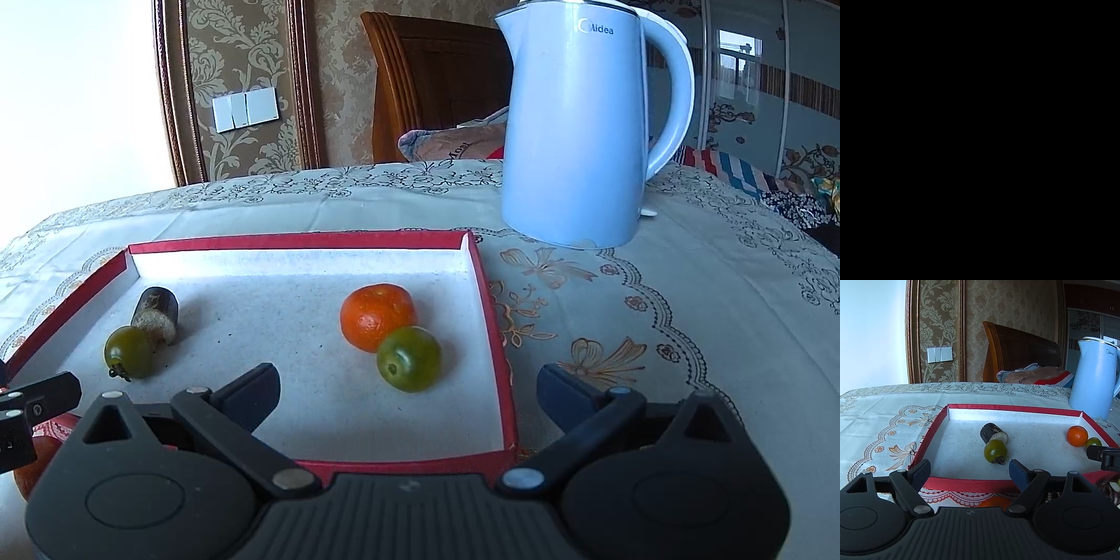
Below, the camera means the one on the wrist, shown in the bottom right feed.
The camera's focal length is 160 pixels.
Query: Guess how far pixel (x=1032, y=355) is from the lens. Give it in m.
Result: 1.509 m
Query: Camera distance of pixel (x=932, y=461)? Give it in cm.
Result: 21.7 cm
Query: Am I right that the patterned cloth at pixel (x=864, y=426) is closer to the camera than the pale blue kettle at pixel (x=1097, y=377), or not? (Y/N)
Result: Y
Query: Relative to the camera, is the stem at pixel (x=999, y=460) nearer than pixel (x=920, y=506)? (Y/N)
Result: N
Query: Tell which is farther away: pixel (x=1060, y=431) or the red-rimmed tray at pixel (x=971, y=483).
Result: pixel (x=1060, y=431)
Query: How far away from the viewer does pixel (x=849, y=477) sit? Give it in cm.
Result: 16.4 cm
